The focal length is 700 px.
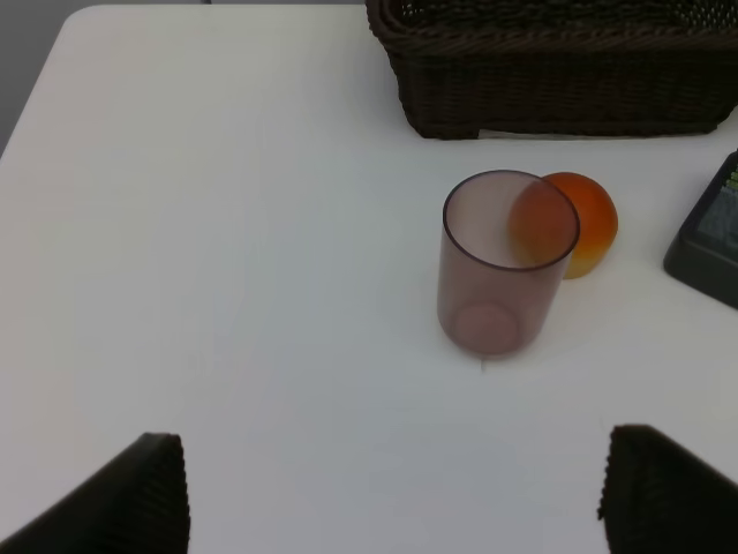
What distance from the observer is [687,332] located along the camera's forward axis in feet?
1.429

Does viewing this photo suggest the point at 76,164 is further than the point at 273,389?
Yes

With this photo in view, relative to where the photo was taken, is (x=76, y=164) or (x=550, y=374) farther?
(x=76, y=164)

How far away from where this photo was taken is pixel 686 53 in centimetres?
44.5

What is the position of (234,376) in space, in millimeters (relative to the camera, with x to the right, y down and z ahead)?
(-80, 62, 423)

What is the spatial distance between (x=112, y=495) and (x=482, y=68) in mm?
418

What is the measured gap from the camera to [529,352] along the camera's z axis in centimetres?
43.0

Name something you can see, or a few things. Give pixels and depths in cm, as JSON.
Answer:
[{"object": "peach", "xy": [595, 219], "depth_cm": 43.9}]

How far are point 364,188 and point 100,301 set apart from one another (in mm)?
196

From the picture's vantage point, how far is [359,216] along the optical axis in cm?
49.5

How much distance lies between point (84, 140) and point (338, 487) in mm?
336

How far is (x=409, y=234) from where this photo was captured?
1.590ft

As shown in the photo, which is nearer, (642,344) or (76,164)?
(642,344)

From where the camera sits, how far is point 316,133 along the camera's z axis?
0.543 meters

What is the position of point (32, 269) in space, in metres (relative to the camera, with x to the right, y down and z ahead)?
(-0.223, -0.002, 0.472)

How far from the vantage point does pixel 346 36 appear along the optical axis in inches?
24.05

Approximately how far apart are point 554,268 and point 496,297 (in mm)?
35

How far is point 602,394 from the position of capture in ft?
1.355
